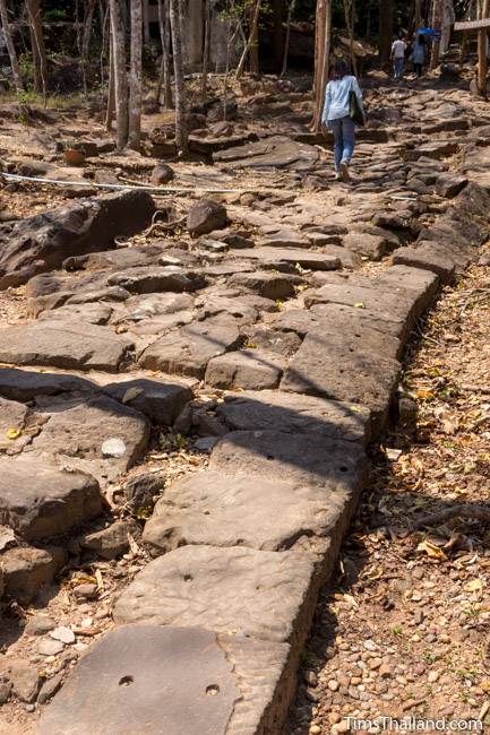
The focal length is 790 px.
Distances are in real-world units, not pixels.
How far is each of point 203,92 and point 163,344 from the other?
699 inches

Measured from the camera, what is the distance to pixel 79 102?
72.4 feet

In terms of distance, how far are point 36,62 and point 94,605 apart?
20.8m

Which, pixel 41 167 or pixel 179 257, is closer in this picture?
pixel 179 257

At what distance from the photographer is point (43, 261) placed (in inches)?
264

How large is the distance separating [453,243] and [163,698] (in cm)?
635

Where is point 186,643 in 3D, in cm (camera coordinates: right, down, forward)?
(-17, 81, 232)

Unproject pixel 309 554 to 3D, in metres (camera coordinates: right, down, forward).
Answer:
(0.23, 0.66, 2.79)

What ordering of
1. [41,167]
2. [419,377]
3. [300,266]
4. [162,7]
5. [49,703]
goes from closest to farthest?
[49,703] < [419,377] < [300,266] < [41,167] < [162,7]

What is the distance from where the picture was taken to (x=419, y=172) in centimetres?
1092

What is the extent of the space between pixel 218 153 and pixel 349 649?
13.1 meters

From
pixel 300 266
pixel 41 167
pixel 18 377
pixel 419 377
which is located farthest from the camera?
pixel 41 167

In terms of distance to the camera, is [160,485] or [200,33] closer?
[160,485]

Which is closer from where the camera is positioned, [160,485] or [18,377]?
[160,485]

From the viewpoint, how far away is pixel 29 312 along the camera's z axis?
5.79 m

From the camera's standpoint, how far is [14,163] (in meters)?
10.3

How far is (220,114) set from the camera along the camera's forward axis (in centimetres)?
1905

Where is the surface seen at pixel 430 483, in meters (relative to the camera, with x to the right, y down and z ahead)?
(0.88, 0.55, 3.74)

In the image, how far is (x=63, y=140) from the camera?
567 inches

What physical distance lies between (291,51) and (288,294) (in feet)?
77.8

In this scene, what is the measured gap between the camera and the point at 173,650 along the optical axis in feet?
7.52

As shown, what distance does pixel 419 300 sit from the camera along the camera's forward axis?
5.83 metres

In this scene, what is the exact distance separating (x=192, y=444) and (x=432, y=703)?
1.68 m
